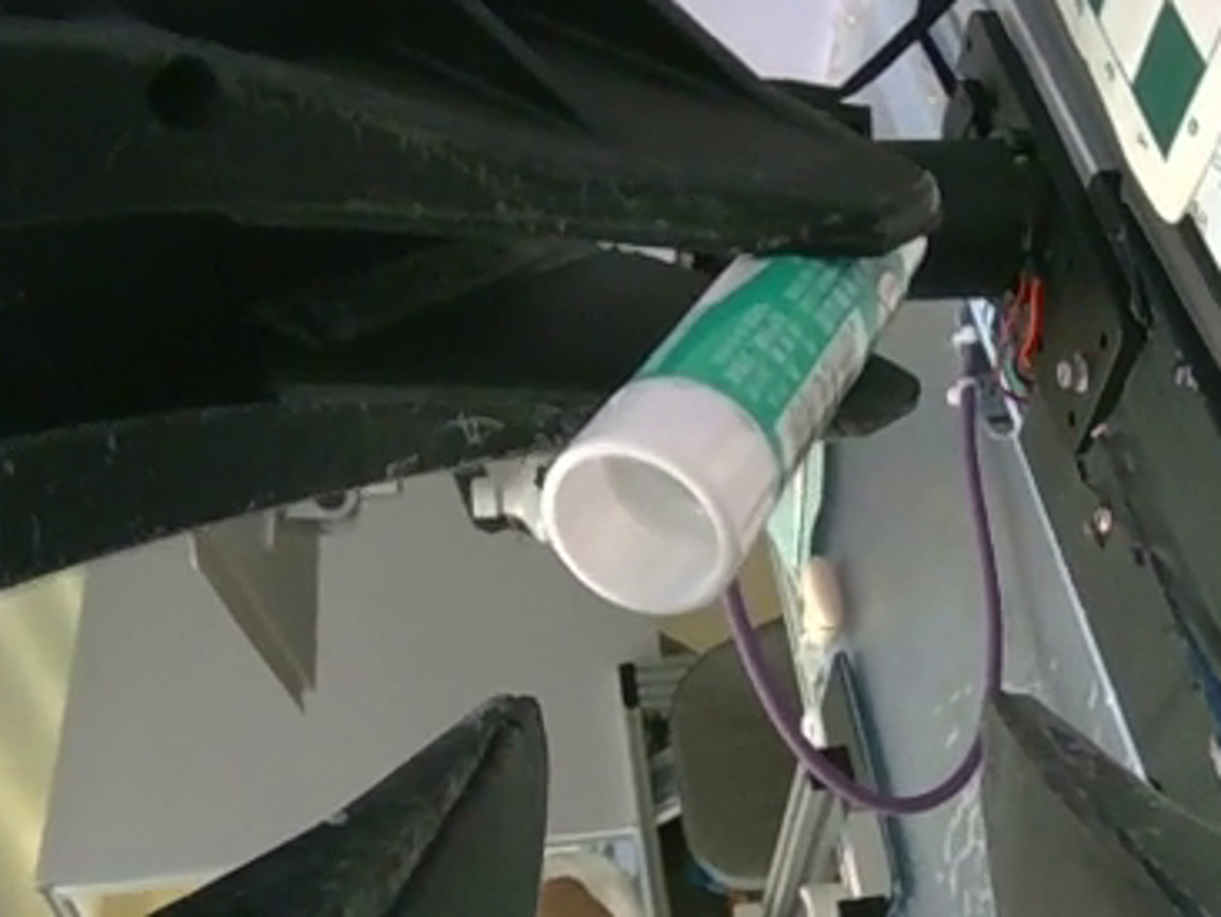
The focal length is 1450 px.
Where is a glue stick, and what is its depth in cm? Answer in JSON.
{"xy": [665, 481], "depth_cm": 13.4}
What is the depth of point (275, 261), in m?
0.192
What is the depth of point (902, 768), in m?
0.809
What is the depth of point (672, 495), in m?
0.134
